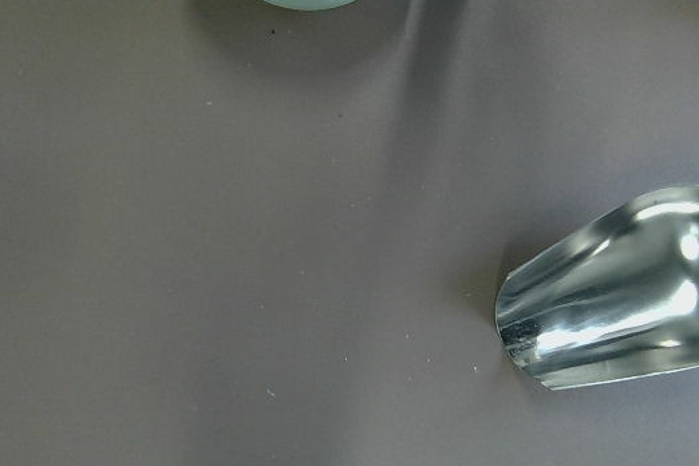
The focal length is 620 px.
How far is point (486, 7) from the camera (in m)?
0.378
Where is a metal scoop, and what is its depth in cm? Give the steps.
Pixel: (639, 292)
Endpoints: (649, 193), (687, 369)
Span in the image = sqrt((687 - 649)**2 + (369 - 193)**2) = 180 px
Physical span ~ 9.8 cm
Depth = focal length * physical span / span in the image = 620 * 9.8 / 180 = 33.8 cm
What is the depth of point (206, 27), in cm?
37.3
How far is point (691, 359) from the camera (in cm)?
33.7
